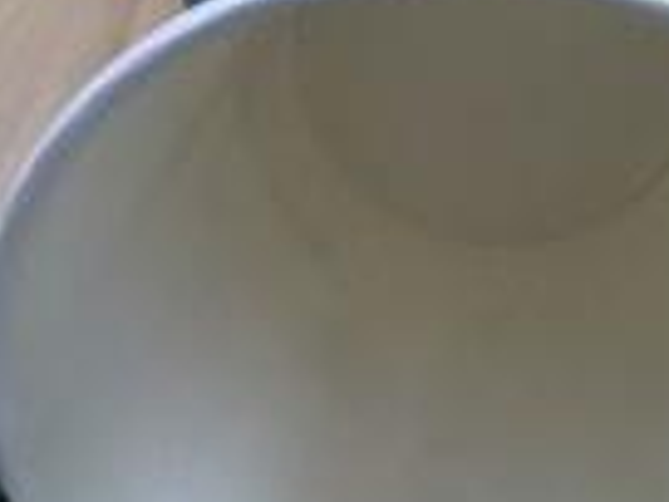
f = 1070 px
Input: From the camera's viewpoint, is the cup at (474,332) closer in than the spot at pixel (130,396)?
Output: No
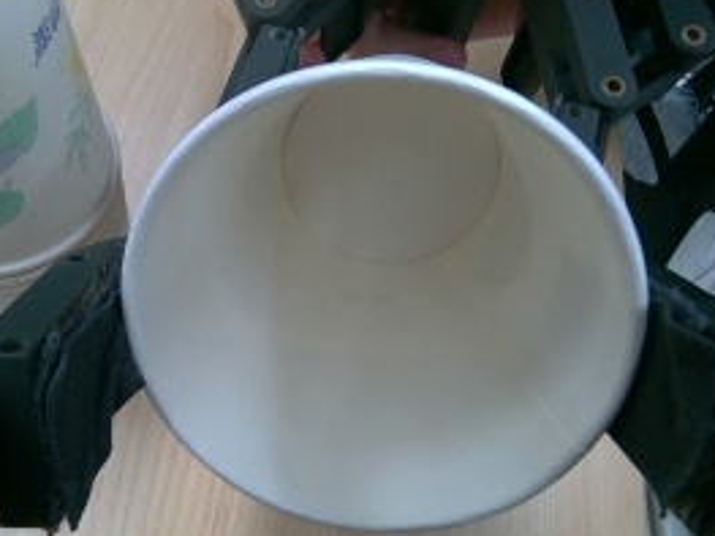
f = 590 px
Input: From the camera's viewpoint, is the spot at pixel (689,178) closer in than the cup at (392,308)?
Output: No
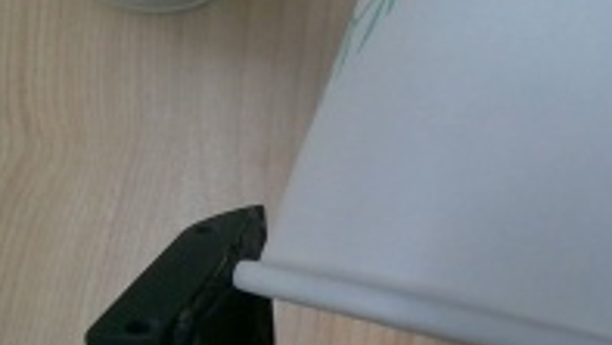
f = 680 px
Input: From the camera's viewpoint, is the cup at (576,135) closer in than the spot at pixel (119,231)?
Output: Yes
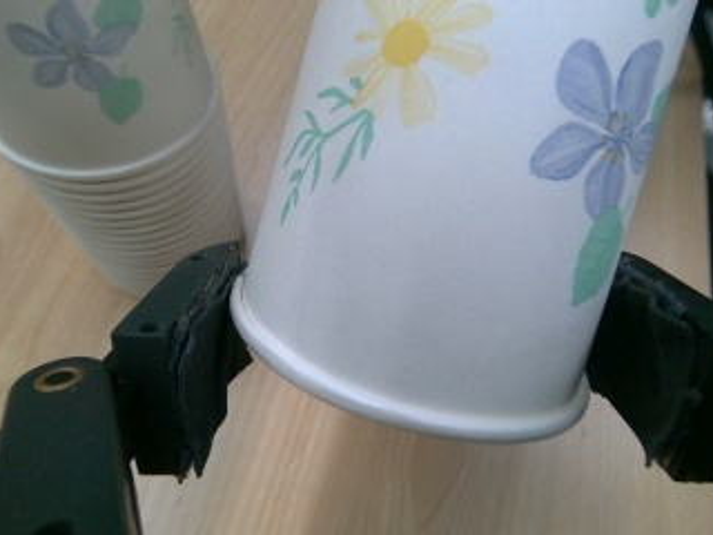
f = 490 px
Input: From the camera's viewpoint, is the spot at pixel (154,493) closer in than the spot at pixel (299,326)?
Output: No
